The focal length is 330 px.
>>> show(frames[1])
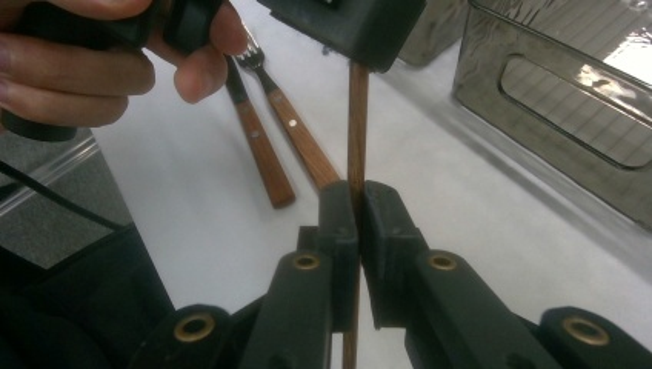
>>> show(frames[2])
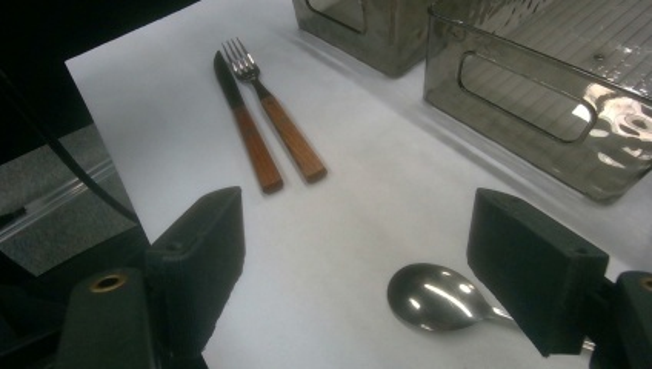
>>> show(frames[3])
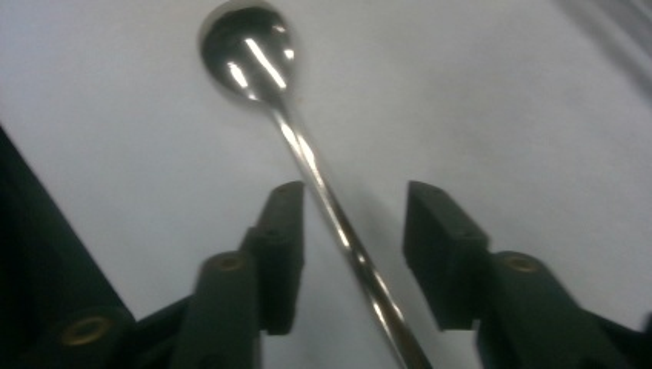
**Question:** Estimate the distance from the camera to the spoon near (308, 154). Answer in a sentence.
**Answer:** The spoon near (308, 154) sits about 135 millimeters away.

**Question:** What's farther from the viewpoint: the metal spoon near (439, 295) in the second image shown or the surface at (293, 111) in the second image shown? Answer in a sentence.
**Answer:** The more distant is the surface at (293, 111) in the second image shown.

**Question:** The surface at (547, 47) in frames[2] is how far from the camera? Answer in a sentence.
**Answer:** That's 288 millimeters.

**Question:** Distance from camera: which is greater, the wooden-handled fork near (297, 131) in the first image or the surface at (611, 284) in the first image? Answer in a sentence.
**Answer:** I think the wooden-handled fork near (297, 131) in the first image.

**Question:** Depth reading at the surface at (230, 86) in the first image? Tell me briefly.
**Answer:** 278 millimeters, roughly.

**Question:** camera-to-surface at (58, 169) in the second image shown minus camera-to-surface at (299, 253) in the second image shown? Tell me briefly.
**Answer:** by 1020 millimeters

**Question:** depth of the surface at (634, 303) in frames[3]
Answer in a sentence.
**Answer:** It's roughly 121 millimeters from the lens.

